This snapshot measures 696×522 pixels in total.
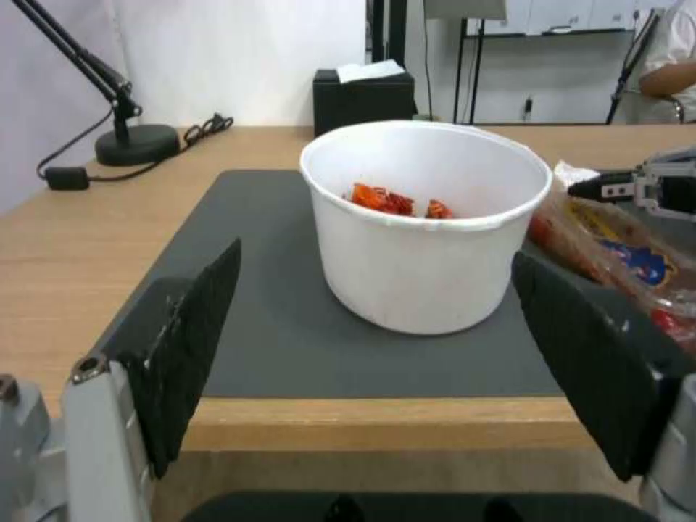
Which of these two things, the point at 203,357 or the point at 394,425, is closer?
the point at 203,357

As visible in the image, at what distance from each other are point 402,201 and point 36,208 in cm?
52.2

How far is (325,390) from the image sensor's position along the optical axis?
272 mm

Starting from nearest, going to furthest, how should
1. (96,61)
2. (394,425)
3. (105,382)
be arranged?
(105,382) < (394,425) < (96,61)

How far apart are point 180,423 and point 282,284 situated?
28.0cm

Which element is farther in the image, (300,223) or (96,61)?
(96,61)

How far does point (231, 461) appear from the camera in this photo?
3.613 ft

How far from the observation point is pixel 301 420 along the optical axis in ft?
0.840

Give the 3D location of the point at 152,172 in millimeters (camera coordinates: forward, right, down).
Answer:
(612, -340, -115)

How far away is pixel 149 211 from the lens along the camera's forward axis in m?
0.500

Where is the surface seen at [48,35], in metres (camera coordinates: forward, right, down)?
(0.589, -0.502, -0.283)

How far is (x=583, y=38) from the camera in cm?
277.5

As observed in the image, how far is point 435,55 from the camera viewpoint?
2776 mm

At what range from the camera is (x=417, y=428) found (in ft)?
0.840

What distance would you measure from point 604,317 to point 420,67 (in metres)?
3.007

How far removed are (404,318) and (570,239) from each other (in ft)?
0.685

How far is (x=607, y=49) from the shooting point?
9.199 feet

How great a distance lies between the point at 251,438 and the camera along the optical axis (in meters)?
0.260

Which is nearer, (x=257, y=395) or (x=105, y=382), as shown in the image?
(x=105, y=382)

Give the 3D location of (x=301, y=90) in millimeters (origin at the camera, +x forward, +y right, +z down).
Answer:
(814, -106, -295)

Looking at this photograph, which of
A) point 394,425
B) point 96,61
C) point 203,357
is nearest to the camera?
point 203,357

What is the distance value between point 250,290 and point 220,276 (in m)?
0.255

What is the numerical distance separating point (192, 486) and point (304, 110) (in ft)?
2.901
